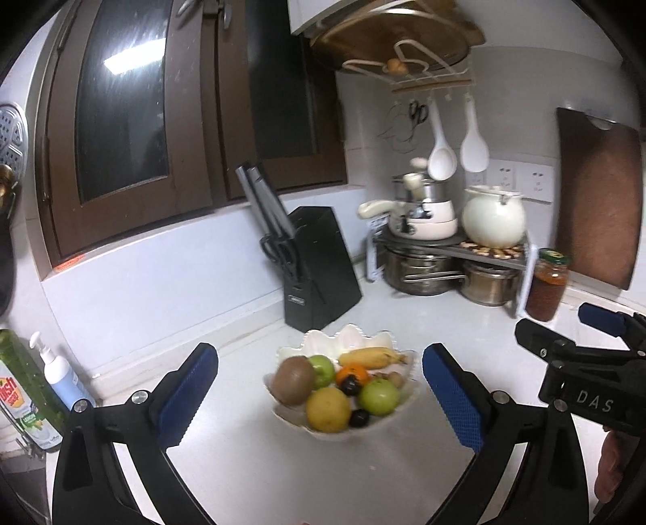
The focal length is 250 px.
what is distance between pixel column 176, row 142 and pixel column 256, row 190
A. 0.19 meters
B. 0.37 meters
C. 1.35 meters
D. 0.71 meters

A

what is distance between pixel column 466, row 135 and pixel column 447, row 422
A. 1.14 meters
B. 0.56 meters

B

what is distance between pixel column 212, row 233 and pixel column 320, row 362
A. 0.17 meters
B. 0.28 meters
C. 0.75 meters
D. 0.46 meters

B

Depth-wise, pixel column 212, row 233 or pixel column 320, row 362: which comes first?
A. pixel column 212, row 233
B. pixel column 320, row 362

B

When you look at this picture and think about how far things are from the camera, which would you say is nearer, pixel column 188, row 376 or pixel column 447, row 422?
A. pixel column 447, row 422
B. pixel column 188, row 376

B

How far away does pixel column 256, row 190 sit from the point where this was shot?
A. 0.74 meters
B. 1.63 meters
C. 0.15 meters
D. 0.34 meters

D

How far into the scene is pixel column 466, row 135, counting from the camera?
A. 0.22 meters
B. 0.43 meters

B

